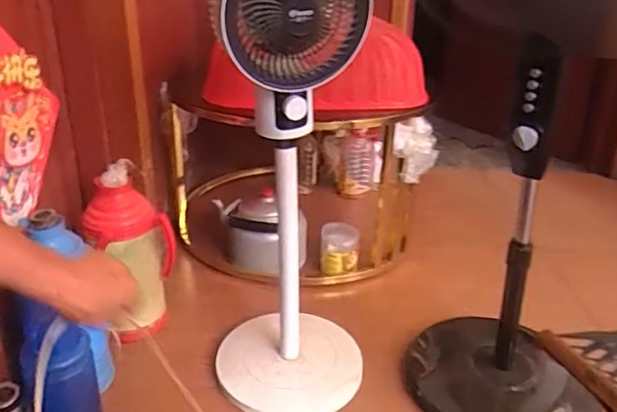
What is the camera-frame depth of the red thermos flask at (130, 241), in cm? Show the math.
Opposite edges: (105, 169), (160, 326)
True size across the view ≈ 35.7 cm
Size in pixels = √((160 - 105)² + (326 - 169)²) = 166 px
Focal length ≈ 540 px
Depth = focal length · true size / size in pixels = 540 · 35.7 / 166 = 116.1 cm
